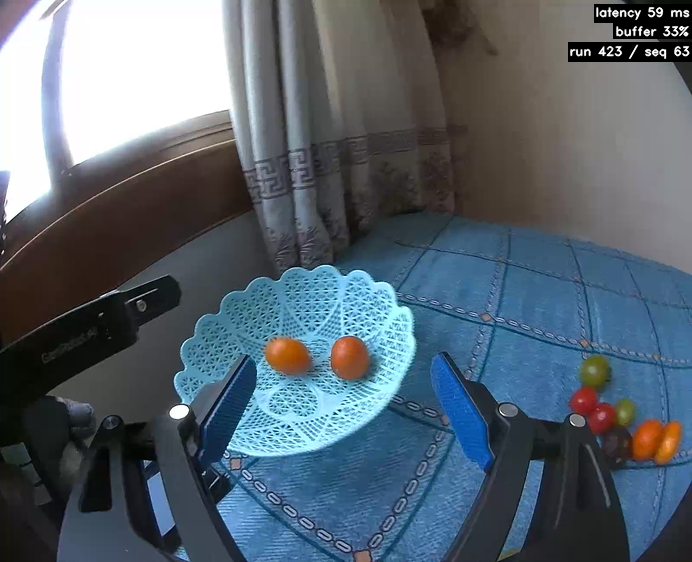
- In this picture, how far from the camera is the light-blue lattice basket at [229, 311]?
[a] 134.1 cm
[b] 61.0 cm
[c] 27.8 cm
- c
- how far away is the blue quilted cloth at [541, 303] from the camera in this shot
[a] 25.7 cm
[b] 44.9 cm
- a
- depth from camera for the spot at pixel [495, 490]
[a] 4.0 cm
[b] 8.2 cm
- a
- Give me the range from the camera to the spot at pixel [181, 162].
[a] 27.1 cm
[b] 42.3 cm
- a
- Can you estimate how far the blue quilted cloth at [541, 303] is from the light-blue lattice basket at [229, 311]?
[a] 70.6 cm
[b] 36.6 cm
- b
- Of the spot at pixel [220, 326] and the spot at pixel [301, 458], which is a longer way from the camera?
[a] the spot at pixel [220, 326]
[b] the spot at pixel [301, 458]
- a
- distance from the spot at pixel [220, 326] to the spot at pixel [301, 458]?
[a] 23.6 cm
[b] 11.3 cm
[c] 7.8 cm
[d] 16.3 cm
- d
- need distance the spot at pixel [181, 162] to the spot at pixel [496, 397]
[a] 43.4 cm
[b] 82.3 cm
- a
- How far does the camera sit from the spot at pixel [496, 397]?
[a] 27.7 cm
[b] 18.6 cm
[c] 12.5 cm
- b
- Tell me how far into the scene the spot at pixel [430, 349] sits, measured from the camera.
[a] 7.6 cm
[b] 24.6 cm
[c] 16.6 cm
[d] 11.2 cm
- b
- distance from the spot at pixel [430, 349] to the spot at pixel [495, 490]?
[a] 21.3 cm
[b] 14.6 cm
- a
